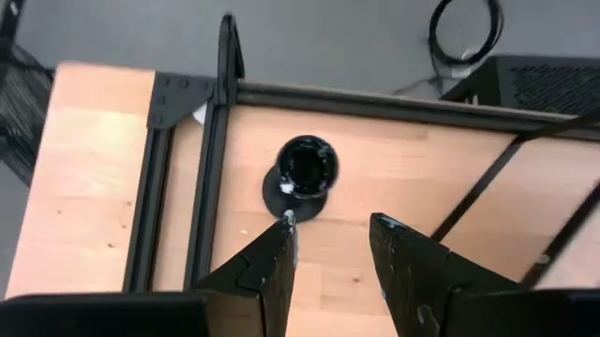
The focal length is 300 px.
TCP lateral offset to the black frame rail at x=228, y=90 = 8.6 centimetres left.
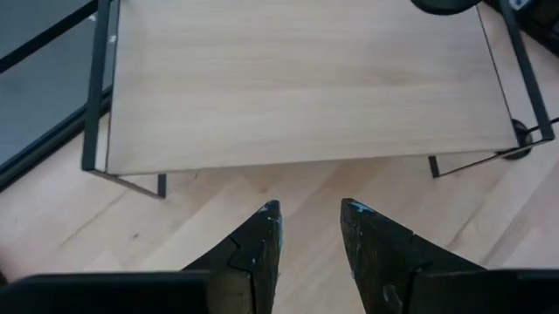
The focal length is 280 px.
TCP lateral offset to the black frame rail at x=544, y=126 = 22.9 centimetres right.
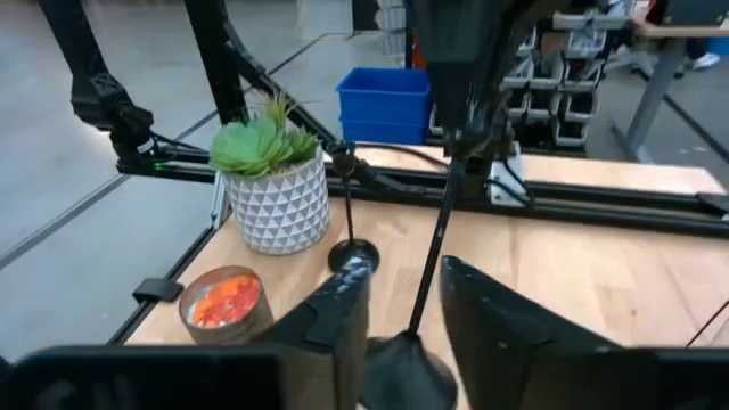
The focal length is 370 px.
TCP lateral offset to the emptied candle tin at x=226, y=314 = 13.6 centimetres left.
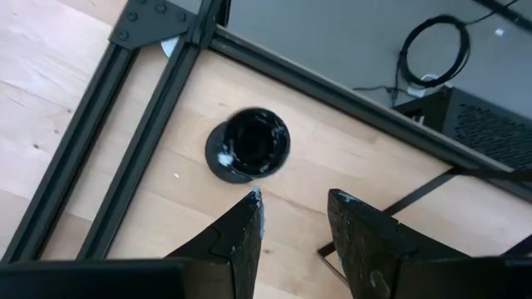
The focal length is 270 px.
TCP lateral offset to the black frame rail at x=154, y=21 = 12.0 centimetres left.
